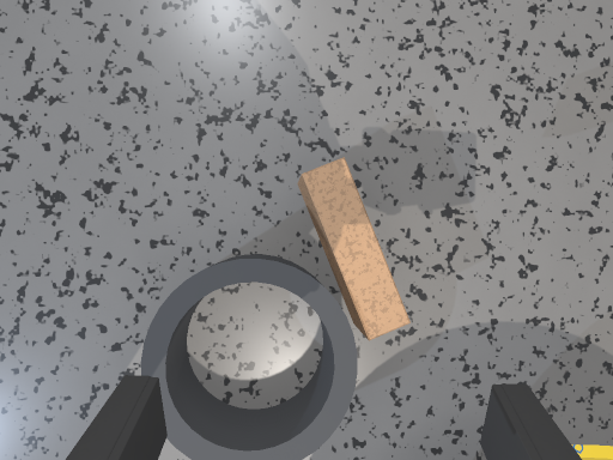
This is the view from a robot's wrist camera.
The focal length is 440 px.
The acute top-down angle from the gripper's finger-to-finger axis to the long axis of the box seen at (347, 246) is 67°.
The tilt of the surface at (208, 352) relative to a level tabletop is 0°.
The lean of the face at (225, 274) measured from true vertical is 90°.
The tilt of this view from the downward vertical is 4°.
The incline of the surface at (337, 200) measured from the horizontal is 0°.
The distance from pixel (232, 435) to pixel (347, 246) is 4.2 in.
